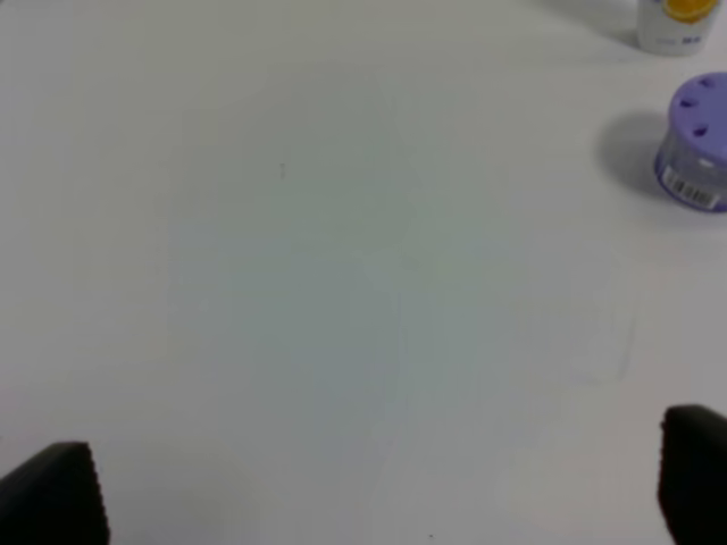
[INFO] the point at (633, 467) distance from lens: 35.4 centimeters
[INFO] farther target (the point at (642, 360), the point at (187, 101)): The point at (187, 101)
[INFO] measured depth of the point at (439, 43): 55.2 centimeters
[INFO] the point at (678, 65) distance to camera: 53.9 centimeters
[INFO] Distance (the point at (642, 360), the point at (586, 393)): 4.0 centimeters
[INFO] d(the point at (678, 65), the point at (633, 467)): 33.5 centimeters
